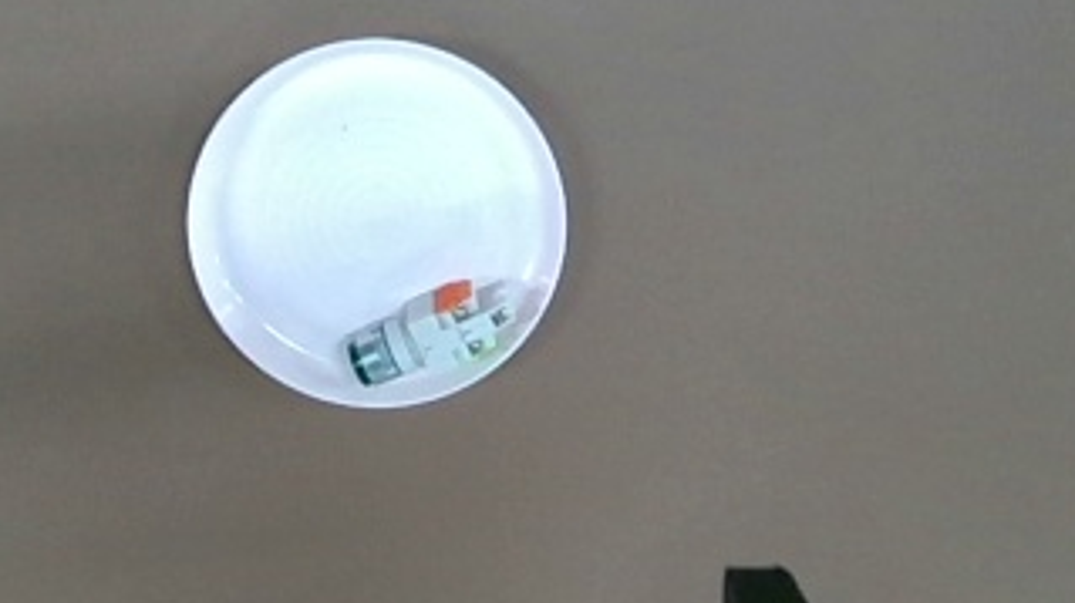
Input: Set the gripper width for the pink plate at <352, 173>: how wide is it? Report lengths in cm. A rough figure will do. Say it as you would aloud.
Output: eighteen centimetres
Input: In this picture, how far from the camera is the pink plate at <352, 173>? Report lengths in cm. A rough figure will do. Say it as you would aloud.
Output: sixty-five centimetres
